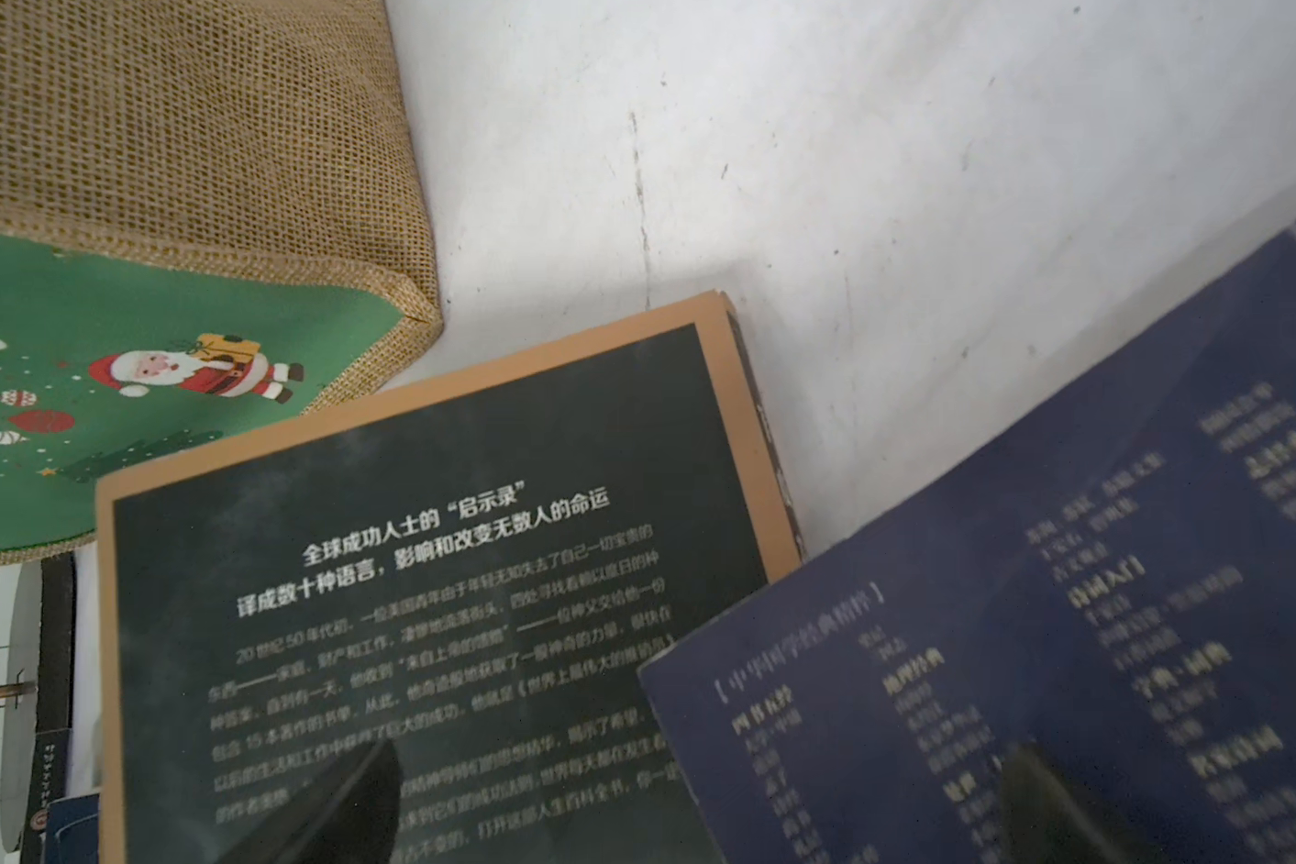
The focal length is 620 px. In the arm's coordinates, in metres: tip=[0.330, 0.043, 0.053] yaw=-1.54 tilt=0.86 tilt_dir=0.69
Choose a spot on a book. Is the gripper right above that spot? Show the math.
Book: pixel (1249, 582)
Spot straight below the gripper: (810, 718)
Error right in the image ≈ 0.070 m
Error up in the image ≈ 0.029 m
Image right, in the arm's axes = (cos(yaw), sin(yaw)) = (cos(-1.54), sin(-1.54)) = (0.031, -1.000)
Image up, in the arm's axes = (-sin(yaw), cos(yaw)) = (1.000, 0.031)
Move = error right · image right + error up · image up = 0.070 · (0.031, -1.000) + 0.029 · (1.000, 0.031) = (0.031, -0.069) m
Goal = tip + move = (0.330, 0.043) + (0.031, -0.069) = (0.361, -0.026) m
Distance to move = √(0.031² + (-0.069)²) = 0.076 m
Lined up (within 0.02 m)? 0.076 ≥ 0.02, so no
